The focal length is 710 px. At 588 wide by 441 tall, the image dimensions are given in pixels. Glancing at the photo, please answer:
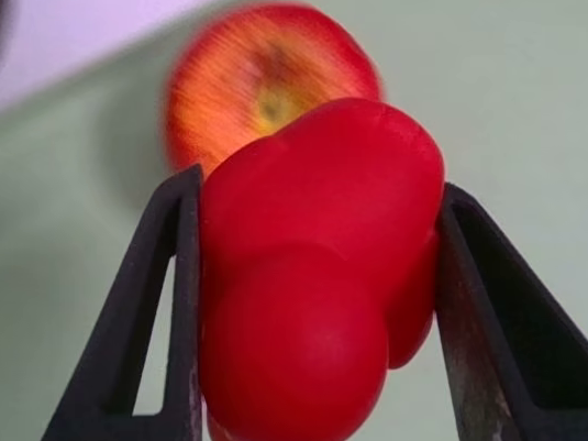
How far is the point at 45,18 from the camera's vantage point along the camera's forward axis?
0.990 ft

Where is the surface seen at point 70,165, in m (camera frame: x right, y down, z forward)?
(-0.091, -0.022, 0.284)

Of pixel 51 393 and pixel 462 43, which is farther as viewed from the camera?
pixel 462 43

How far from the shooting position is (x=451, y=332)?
0.306 ft

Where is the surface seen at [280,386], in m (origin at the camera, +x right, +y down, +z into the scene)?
(-0.002, 0.018, 0.079)

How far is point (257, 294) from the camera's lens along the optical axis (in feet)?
0.27

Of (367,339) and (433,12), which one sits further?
(433,12)

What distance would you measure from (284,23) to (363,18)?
9.1 centimetres

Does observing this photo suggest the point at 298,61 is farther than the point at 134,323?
Yes

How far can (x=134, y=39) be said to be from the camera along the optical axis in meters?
0.30

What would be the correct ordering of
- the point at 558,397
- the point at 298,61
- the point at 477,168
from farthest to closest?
the point at 477,168
the point at 298,61
the point at 558,397

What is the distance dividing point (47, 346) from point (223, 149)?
0.11m

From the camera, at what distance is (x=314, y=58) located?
22.8 centimetres

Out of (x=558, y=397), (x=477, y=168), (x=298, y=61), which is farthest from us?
(x=477, y=168)

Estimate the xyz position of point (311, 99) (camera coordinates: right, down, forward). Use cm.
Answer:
(0.5, -3.9, 22.7)

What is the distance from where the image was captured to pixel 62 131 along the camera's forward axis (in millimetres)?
287

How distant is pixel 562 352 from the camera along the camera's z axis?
79 mm

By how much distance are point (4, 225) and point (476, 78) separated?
0.672 feet

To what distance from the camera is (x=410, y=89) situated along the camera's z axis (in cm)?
30.3

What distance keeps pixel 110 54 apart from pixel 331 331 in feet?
0.78

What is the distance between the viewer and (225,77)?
0.23 m

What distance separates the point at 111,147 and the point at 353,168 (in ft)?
0.69
